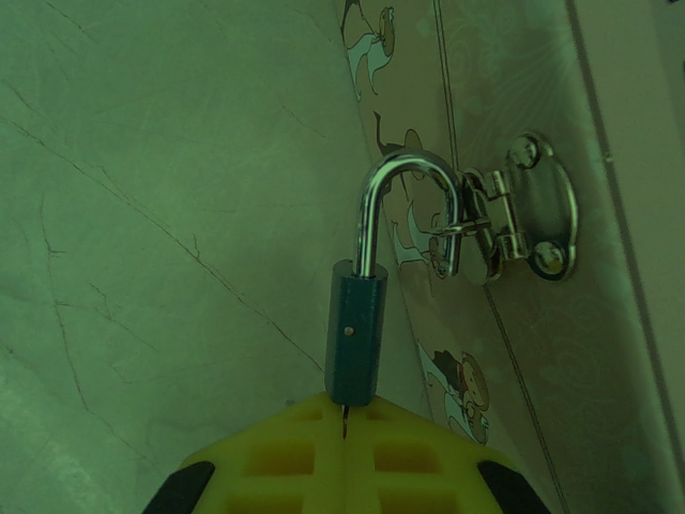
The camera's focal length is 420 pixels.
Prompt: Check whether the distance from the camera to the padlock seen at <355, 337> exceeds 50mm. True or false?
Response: true

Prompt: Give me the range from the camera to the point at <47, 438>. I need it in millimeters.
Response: Estimated at 113mm.

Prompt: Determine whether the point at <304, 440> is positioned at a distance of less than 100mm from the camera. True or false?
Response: true

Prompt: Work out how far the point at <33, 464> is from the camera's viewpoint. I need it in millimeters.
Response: It's 112mm away.

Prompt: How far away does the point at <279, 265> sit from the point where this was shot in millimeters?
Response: The point at <279, 265> sits about 129mm away.

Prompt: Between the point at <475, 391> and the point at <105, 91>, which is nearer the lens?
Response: The closer one is the point at <475, 391>.

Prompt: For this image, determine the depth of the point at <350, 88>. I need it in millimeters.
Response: It's 137mm away.

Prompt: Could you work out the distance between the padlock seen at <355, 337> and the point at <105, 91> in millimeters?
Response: My estimate is 105mm.

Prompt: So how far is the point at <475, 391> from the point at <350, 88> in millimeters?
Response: My estimate is 99mm.

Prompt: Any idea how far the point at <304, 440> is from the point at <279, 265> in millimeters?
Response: Straight line: 66mm.

